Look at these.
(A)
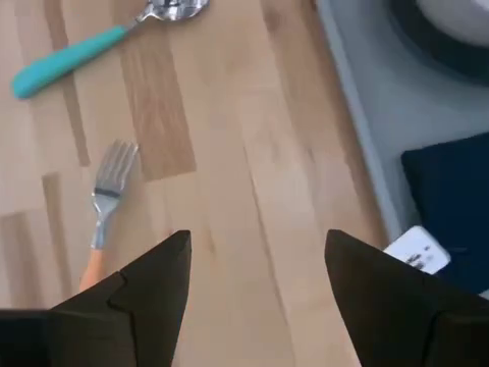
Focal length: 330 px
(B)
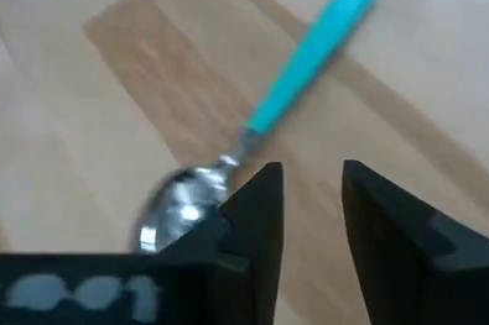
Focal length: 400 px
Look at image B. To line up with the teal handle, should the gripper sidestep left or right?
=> right
